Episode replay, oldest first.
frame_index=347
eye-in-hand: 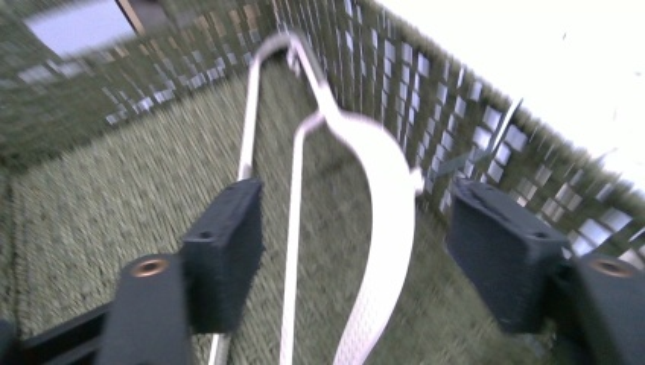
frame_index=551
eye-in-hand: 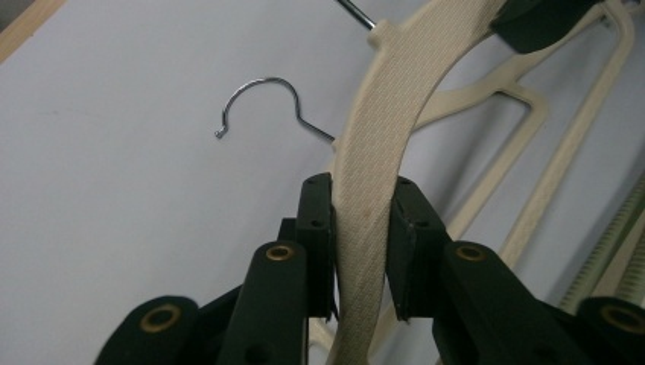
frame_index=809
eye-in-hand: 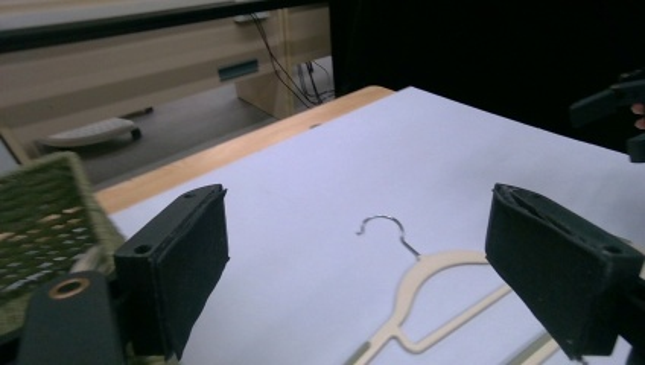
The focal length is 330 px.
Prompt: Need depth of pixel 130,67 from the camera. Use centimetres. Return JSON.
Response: {"estimate_cm": 126.2}

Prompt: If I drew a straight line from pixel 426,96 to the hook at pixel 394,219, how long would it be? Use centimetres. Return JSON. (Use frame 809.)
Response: {"estimate_cm": 38.5}

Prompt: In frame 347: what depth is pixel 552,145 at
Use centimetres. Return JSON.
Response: {"estimate_cm": 11.1}

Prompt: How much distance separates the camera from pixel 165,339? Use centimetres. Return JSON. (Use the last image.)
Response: {"estimate_cm": 6.6}

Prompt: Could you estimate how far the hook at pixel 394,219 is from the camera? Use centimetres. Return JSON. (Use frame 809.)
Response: {"estimate_cm": 38.9}

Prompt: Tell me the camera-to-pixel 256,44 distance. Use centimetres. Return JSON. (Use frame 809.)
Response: {"estimate_cm": 154.9}

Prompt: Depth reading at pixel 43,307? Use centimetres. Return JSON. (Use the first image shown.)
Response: {"estimate_cm": 20.9}

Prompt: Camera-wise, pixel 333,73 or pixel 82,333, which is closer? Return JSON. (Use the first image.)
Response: {"estimate": "pixel 82,333"}

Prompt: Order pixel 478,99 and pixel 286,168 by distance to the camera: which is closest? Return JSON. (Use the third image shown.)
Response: {"estimate": "pixel 286,168"}

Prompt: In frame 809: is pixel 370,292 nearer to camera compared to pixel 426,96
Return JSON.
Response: {"estimate": true}

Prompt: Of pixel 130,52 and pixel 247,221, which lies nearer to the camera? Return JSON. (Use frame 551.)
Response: {"estimate": "pixel 247,221"}

